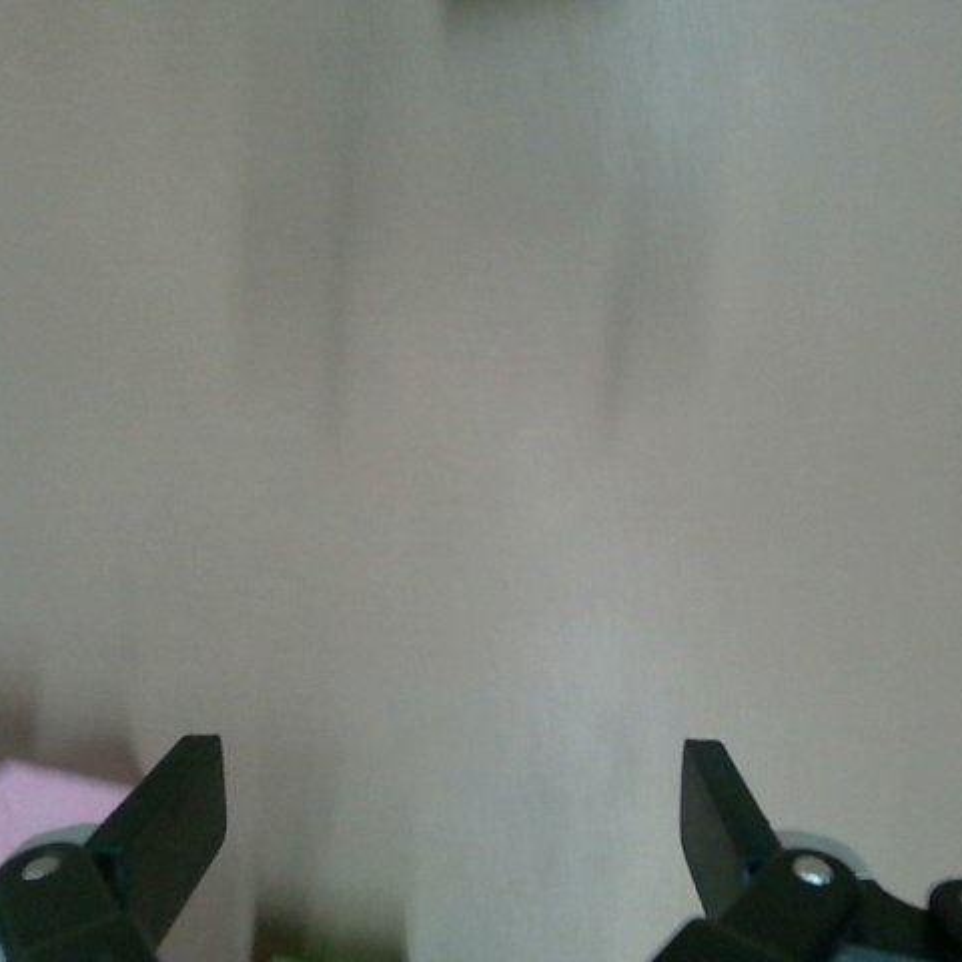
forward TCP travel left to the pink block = 0.121 meters
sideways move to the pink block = left by 0.172 meters
